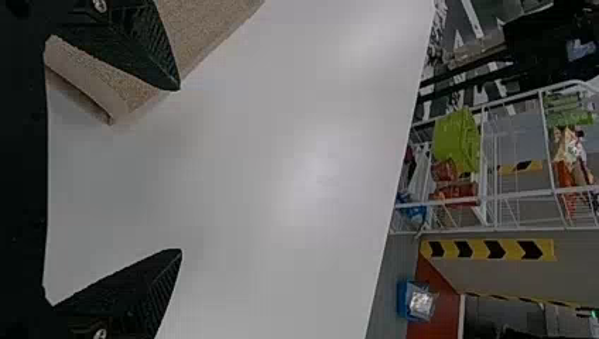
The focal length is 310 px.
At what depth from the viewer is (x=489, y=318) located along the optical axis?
290.7cm

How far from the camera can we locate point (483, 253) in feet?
6.593

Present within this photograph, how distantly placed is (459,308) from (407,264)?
3.301 ft

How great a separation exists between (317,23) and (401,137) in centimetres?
27.0

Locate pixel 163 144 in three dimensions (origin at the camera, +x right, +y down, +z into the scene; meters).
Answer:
(-0.124, -0.021, 0.268)

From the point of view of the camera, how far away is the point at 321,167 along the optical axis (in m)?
0.412

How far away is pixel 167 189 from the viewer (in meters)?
0.264

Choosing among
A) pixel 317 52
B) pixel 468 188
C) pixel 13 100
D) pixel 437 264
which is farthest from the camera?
pixel 437 264

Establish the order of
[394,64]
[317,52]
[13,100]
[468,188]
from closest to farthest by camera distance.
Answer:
[13,100] → [317,52] → [394,64] → [468,188]

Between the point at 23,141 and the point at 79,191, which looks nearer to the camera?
the point at 23,141

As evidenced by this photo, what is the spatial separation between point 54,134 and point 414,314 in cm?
212.9

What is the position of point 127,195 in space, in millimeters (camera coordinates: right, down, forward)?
(-139, 22, 241)

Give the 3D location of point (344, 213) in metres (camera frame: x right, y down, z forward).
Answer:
(0.056, 0.064, 0.430)

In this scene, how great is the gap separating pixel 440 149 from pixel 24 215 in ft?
6.181

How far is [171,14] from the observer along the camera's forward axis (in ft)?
0.965

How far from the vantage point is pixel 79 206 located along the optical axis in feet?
0.714

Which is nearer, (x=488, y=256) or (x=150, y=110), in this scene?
(x=150, y=110)

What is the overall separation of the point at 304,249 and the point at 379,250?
16.4cm

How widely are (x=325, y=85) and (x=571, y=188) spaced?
1.248 meters

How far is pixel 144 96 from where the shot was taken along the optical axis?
10.17 inches

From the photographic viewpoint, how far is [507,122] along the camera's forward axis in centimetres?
215.8

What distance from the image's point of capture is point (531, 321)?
2.758 m

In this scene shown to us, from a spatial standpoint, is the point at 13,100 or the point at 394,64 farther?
the point at 394,64
